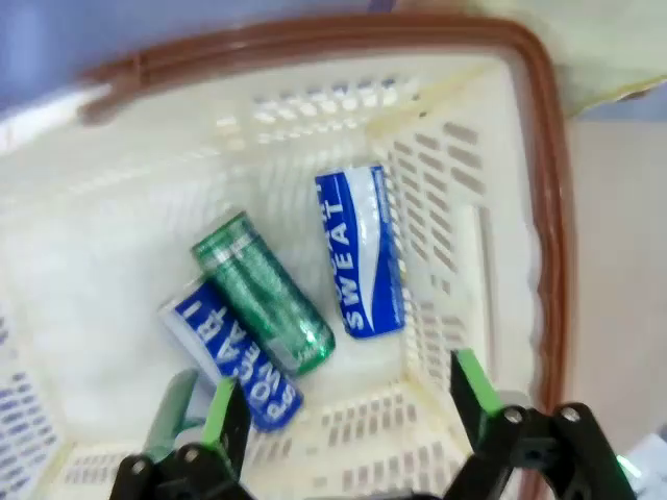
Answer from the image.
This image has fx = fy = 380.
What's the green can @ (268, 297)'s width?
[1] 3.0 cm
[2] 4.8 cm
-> 2
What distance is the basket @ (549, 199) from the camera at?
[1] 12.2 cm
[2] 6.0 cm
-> 1
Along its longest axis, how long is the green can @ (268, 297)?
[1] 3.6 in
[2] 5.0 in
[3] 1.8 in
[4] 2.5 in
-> 2
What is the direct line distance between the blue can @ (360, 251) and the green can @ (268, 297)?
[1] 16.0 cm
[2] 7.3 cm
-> 2
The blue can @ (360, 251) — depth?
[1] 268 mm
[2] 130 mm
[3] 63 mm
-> 1
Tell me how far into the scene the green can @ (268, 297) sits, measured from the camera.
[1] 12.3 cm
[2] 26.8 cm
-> 2
